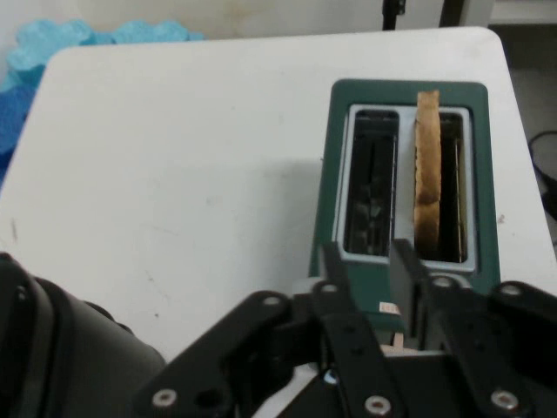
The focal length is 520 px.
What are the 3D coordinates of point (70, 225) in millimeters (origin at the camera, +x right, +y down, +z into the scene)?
(-228, 18, 579)

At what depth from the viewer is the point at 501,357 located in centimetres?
10.5

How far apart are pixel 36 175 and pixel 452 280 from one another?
0.578 metres

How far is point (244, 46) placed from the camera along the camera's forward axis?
0.703 meters

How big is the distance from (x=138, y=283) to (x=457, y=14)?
3.186 ft

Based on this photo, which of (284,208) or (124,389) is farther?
(284,208)

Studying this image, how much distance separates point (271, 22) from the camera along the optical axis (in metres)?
1.032

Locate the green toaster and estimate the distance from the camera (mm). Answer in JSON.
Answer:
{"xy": [486, 174], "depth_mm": 384}

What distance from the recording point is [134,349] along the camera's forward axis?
41.5 cm

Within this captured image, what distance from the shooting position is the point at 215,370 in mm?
112

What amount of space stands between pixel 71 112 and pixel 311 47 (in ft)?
1.039

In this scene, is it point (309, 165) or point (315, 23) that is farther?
point (315, 23)

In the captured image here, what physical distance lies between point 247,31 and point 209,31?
0.075 meters

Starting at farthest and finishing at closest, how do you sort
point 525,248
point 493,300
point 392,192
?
point 525,248
point 392,192
point 493,300

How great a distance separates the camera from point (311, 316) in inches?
5.45

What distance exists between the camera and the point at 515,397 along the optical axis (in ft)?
0.304

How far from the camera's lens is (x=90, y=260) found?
0.553 m

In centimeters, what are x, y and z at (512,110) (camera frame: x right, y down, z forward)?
(26.6, -11.2, 60.7)
